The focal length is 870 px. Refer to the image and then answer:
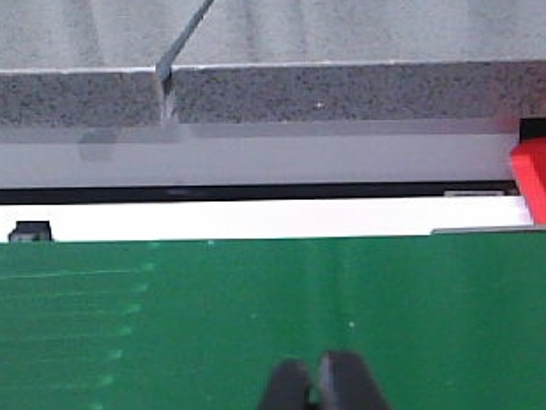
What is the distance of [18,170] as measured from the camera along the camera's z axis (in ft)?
1.93

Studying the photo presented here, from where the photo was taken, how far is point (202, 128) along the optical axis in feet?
1.82

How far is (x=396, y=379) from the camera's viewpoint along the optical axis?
297 millimetres

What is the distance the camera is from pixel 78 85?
53.3 centimetres

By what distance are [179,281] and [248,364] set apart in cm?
6.4

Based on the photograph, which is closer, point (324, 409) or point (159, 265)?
point (324, 409)

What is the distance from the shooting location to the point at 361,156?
56.0cm

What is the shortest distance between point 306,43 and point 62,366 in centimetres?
30.3

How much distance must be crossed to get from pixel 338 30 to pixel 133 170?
0.17 meters

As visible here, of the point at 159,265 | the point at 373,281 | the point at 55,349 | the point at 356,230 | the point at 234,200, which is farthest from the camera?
the point at 234,200

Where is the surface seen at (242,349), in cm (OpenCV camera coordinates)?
(-1.1, 5.2, 31.9)

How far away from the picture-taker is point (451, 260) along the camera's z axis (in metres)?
0.36

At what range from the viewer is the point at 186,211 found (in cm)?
56.5

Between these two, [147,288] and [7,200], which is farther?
[7,200]

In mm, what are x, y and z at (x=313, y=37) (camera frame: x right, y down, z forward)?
(27, -109, 566)

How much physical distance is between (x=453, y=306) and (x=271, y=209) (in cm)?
24.1

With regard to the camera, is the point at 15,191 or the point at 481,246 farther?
the point at 15,191

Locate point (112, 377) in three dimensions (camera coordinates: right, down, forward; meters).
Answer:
(-0.056, 0.060, 0.310)

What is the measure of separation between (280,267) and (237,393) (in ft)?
0.26

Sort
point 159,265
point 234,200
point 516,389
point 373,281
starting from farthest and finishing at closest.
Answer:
point 234,200, point 159,265, point 373,281, point 516,389

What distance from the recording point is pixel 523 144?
0.54 metres

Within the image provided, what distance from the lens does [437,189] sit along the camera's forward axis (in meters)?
0.57

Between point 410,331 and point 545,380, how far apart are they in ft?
0.17
